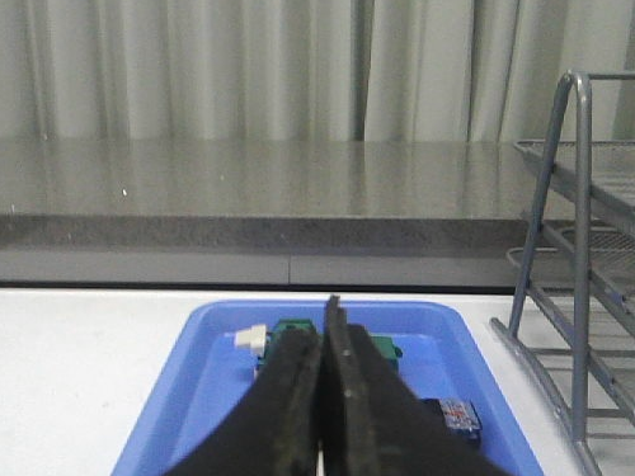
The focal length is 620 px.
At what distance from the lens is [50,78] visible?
1.251 metres

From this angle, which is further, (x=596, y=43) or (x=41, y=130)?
(x=41, y=130)

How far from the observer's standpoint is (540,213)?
1.771ft

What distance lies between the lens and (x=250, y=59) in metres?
1.209

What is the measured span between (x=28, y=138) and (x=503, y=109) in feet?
3.083

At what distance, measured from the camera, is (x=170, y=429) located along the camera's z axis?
457 mm

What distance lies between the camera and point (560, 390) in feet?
1.739

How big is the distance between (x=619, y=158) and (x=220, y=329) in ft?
1.439

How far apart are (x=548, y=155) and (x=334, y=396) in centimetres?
45.0

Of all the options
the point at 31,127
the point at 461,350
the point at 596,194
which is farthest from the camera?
the point at 31,127

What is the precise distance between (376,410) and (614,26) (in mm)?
1245

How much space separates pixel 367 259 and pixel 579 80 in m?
0.349

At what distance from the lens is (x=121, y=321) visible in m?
0.661

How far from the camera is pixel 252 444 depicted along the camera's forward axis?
0.259 feet

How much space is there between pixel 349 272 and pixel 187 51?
68.2 centimetres

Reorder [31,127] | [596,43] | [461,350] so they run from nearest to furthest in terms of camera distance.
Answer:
[461,350] < [596,43] < [31,127]

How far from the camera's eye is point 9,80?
4.089 feet

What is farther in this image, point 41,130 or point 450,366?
point 41,130

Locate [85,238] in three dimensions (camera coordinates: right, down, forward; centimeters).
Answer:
(-26.8, 0.0, 72.6)

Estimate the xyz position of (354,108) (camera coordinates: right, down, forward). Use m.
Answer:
(0.074, -0.255, 1.219)

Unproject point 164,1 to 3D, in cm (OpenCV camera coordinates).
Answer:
(-29.6, -45.7, 120.3)

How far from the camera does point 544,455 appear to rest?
1.497 ft
